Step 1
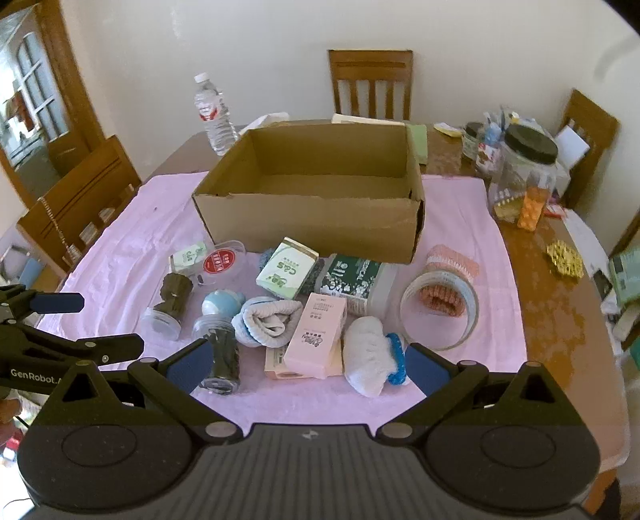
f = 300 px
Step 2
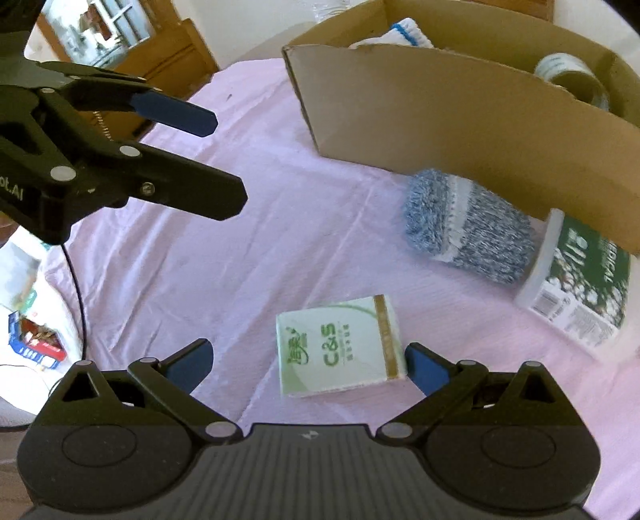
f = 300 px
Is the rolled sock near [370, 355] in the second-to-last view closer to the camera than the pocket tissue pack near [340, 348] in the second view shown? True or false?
False.
